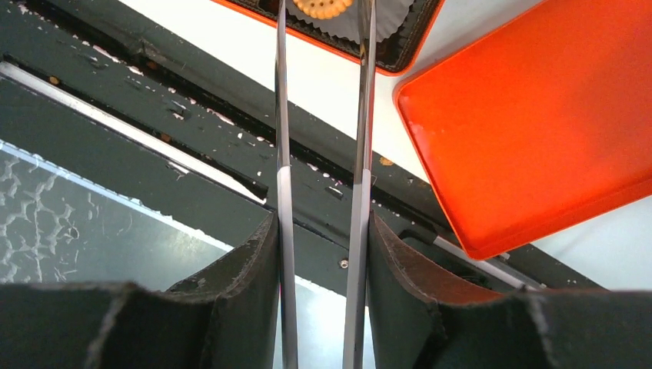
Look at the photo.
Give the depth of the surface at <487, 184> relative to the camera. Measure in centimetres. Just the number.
30.7

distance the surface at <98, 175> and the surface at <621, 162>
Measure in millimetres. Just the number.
479

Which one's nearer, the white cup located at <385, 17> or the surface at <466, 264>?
white cup located at <385, 17>

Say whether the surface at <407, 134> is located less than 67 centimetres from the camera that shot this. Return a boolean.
True

